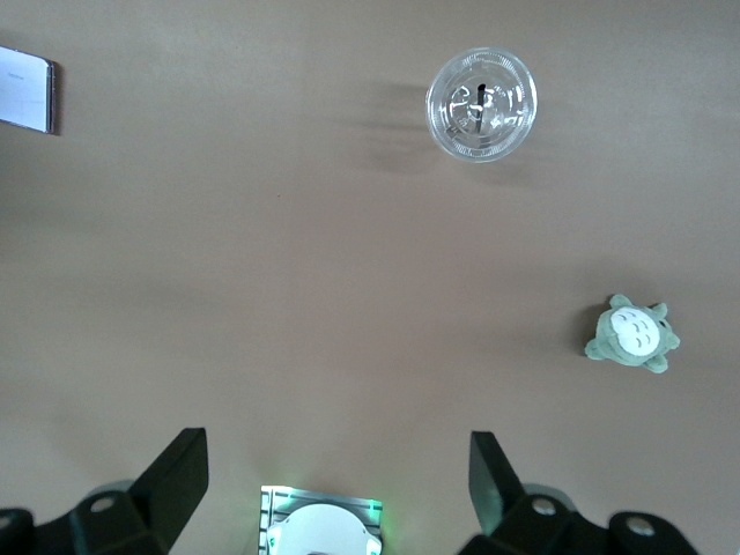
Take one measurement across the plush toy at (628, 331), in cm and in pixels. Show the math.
Real size ~ 11.3 cm
Edges: (596, 324), (679, 342)
Apparent size = sqrt((679 - 596)**2 + (342 - 324)**2) = 85 px
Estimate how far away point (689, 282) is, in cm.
58.5
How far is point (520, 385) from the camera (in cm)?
64.2
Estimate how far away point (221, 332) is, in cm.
64.0
